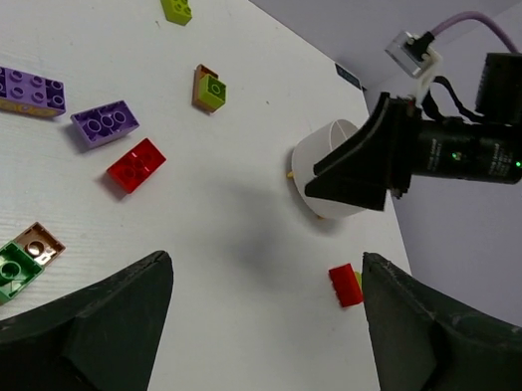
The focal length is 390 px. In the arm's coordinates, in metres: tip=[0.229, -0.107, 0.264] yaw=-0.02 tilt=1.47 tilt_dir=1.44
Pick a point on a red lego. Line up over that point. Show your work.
Red lego: pixel (134, 167)
Spot straight below the gripper: (28, 350)
Offset right in the picture: about 0.034 m
Offset up in the picture: about 0.182 m
Picture right, in the arm's axes = (cos(yaw), sin(yaw)) = (cos(-0.02), sin(-0.02)) = (1.000, -0.020)
Picture up, in the arm's axes = (-sin(yaw), cos(yaw)) = (0.020, 1.000)
Move = offset right * picture right + offset up * picture up = 0.034 * (1.000, -0.020) + 0.182 * (0.020, 1.000) = (0.038, 0.181) m
New position = tip + move = (0.229, -0.107) + (0.038, 0.181) = (0.267, 0.074) m
Distance to move = sqrt(0.038^2 + 0.181^2) = 0.185 m
Lined up before moving (within 0.02 m)? 0.185 >= 0.02, so no
